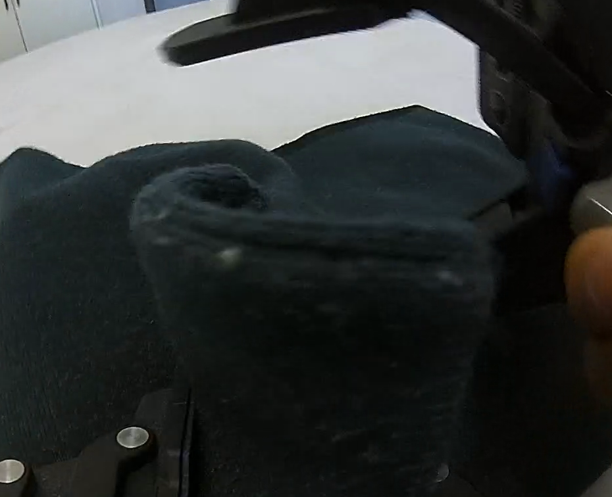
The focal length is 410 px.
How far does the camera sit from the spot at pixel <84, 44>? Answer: About 96.6 cm.
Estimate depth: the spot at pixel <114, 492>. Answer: About 5.9 cm.
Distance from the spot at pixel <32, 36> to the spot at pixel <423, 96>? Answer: About 234.0 cm.
